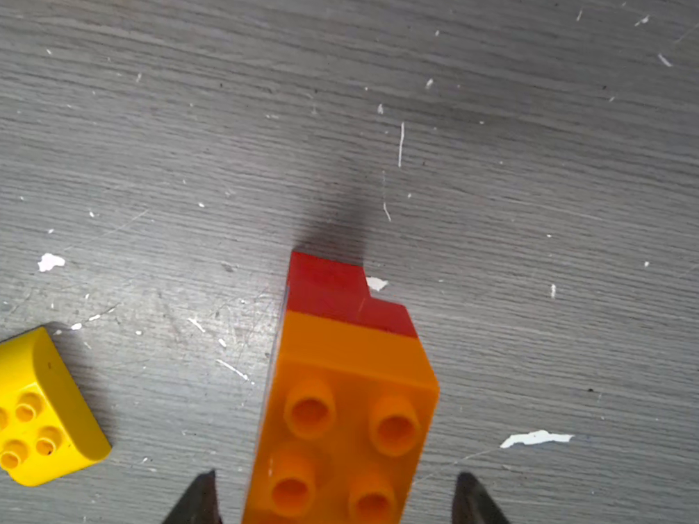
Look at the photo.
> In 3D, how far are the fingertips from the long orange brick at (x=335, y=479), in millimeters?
About 4 millimeters straight-line.
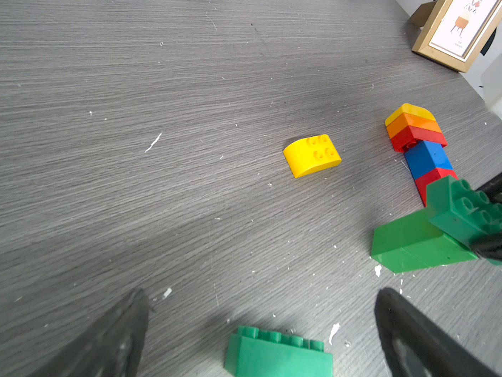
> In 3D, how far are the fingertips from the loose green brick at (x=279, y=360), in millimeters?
About 74 millimeters straight-line.
